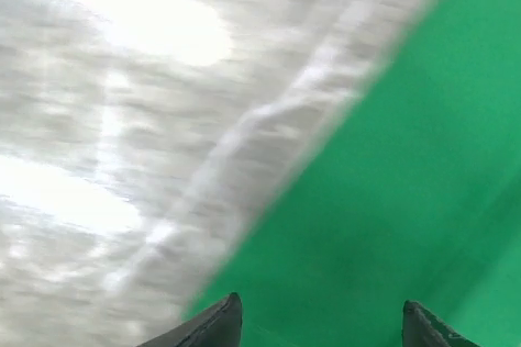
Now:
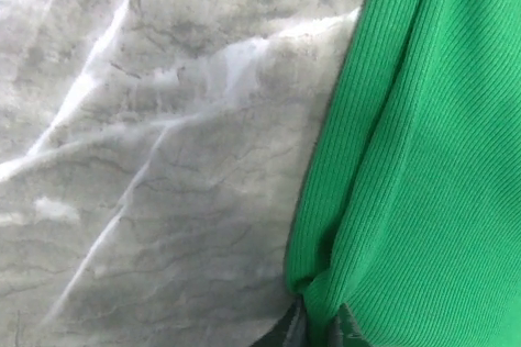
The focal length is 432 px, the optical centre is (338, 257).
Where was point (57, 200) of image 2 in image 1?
[289, 127]
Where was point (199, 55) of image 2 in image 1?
[365, 60]
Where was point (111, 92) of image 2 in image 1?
[322, 76]
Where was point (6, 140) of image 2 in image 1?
[275, 94]
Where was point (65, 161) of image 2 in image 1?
[296, 108]
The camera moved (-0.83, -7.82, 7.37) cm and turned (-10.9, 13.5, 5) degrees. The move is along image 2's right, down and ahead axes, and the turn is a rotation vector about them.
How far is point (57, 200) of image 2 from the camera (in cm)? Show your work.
Match in image 1: (289, 127)
Lens distortion: small
Corrected for the turn = (289, 127) rotated by (10.9, -13.5, -5) degrees = (155, 29)
Parallax in y = 29 - 200 = -171 px
Pixels from centre = 29 - 257 = -228 px
Depth = (focal length * move down - pixels from centre * move ahead) / parallax = (432 * (-7.82) - (-228) * 7.37) / (-171) = (-3378.24 - (-1680.36)) / (-171) = -1697.88 / (-171) = 9.9 cm
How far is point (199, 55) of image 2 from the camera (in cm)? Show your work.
Match in image 1: (365, 60)
Lens distortion: small
Corrected for the turn = (365, 60) rotated by (10.9, -13.5, -5) degrees = (236, -53)
Parallax in y = -53 - 55 = -108 px
Pixels from centre = -53 - 257 = -310 px
Depth = (focal length * move down - pixels from centre * move ahead) / parallax = (432 * (-7.82) - (-310) * 7.37) / (-108) = (-3378.24 - (-2284.7)) / (-108) = -1093.54 / (-108) = 10.1 cm
